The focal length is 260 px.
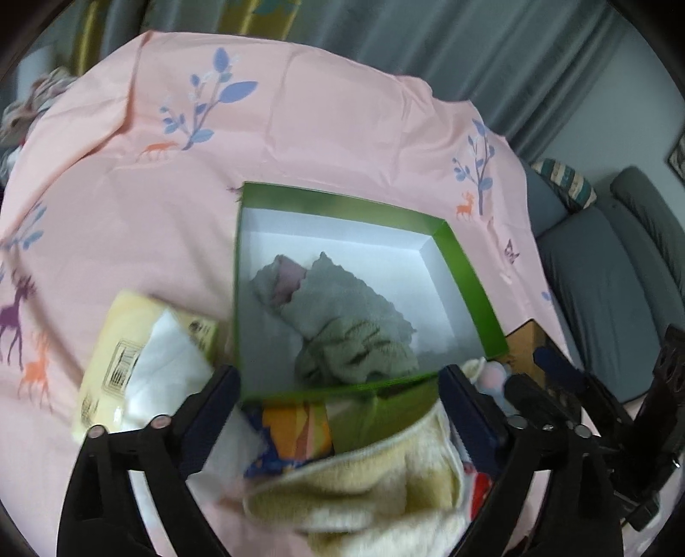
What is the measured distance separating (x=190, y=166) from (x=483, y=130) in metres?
0.613

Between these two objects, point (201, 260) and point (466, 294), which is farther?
point (466, 294)

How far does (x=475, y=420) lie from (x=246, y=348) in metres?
0.190

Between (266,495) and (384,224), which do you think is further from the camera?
(384,224)

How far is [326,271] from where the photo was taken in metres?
0.261

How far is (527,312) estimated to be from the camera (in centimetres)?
45.3

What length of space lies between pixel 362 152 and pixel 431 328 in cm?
33.9

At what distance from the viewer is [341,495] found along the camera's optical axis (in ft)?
0.449

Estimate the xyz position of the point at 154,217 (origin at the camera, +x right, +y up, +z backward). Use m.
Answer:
(-0.214, 0.087, -0.242)

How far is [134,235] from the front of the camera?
22.0 centimetres

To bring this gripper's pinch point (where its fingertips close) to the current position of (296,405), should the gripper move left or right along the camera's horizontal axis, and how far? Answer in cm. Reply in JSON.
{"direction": "left", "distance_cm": 3.3}

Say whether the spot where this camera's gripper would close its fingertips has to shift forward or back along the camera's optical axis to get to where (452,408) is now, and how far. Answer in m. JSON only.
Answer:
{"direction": "back", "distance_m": 0.038}

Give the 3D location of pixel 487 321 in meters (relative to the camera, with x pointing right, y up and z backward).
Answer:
(0.174, -0.034, -0.274)

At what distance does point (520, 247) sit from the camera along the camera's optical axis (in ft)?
1.805

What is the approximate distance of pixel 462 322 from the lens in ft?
1.020

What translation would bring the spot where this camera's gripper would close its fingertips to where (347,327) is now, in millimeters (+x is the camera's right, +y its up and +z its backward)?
(7, 5, -94)

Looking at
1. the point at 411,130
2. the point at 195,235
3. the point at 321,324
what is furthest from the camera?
the point at 411,130

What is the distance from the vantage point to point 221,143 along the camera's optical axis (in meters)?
0.358

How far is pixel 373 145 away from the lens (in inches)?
17.35

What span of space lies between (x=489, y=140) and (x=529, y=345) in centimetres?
51.4

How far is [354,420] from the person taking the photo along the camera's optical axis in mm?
212

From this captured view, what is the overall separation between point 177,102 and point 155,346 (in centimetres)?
42.0

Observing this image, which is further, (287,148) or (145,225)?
(287,148)

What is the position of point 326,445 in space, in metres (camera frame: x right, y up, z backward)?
(-0.010, -0.114, -0.174)

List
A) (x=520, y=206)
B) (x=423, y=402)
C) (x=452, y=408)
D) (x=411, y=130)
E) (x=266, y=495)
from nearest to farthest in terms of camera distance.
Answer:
(x=452, y=408)
(x=266, y=495)
(x=423, y=402)
(x=411, y=130)
(x=520, y=206)

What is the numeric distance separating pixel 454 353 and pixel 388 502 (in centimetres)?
22.0

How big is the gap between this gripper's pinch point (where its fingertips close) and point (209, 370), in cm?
8.3
